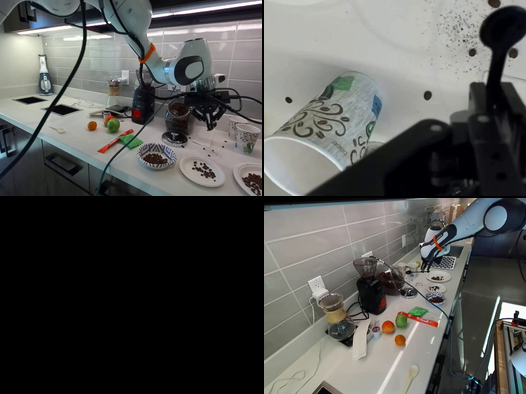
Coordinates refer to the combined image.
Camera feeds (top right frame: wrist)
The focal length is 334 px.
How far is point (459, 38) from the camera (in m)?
0.303
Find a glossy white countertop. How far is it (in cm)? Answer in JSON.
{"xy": [403, 30], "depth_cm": 31.3}
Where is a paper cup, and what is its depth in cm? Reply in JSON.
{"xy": [331, 112], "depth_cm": 29.9}
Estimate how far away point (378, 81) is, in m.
0.358
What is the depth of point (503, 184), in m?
0.085
